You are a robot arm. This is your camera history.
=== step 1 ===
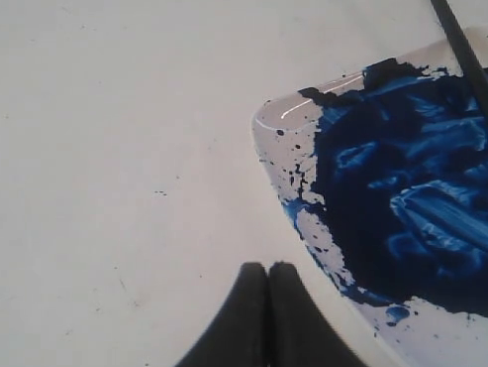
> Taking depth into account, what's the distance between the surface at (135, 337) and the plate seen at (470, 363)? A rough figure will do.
6 in
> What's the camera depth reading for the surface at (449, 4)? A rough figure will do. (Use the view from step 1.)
I'd estimate 16 in.
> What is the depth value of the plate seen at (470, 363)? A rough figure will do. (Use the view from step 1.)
The depth is 8 in.
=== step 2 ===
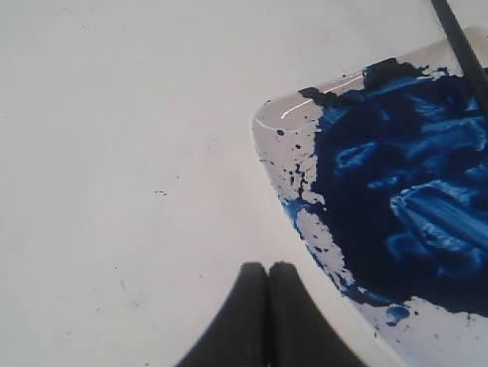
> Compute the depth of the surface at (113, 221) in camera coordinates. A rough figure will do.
It's about 11 in away.
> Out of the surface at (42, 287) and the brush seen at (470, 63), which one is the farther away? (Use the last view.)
The more distant is the brush seen at (470, 63).
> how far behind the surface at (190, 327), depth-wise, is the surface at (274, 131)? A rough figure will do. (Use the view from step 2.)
Around 3 in, I think.
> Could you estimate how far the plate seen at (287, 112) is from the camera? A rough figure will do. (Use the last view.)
12 in from the camera.
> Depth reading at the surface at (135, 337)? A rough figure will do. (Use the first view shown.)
Depth: 9 in.
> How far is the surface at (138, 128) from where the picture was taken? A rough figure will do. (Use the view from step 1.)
Around 13 in.
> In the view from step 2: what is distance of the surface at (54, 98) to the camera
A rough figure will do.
It's roughly 15 in from the lens.
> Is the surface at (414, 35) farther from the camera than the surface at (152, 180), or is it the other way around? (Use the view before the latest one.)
The surface at (414, 35) is further.
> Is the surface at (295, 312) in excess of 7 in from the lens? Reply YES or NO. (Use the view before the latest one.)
NO.
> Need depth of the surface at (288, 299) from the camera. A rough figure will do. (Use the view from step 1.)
I'd estimate 4 in.
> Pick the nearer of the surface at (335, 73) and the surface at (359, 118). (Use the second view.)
The surface at (359, 118) is in front.
